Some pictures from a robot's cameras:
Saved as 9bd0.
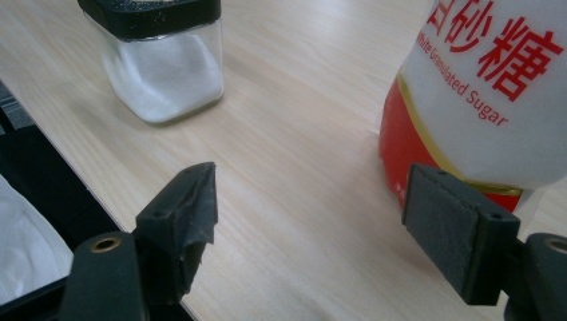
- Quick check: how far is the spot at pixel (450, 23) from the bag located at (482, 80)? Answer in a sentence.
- I'd say 3.2 cm.
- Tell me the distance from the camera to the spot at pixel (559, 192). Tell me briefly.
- 21.3 cm from the camera.
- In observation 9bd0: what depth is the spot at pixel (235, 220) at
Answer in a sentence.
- That's 16.9 cm.
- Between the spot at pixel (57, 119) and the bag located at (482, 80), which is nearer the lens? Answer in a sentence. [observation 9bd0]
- That's the bag located at (482, 80).
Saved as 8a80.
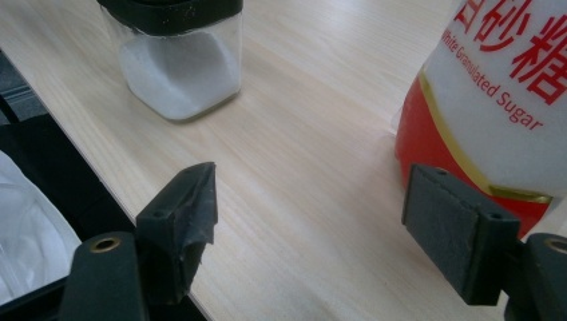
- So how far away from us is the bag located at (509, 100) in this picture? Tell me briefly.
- Somewhere near 10.5 cm.
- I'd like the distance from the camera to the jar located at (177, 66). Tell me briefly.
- Roughly 18.5 cm.
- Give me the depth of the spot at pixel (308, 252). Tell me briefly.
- Depth: 15.7 cm.
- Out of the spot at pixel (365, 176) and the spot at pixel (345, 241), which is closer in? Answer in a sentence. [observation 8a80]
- It's the spot at pixel (345, 241).
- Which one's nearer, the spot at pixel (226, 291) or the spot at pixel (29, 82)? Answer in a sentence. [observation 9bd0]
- The spot at pixel (226, 291) is closest.
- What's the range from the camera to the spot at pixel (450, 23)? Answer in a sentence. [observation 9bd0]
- It's roughly 12.2 cm from the lens.
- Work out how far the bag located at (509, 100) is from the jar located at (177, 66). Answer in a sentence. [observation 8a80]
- I get 17.4 cm.
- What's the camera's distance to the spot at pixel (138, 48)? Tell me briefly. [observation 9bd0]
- Roughly 16.8 cm from the viewpoint.
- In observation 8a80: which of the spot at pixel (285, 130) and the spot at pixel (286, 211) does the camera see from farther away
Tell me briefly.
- Farther: the spot at pixel (285, 130)
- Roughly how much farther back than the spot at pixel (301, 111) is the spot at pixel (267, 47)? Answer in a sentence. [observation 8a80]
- The spot at pixel (267, 47) is farther by 6.5 cm.
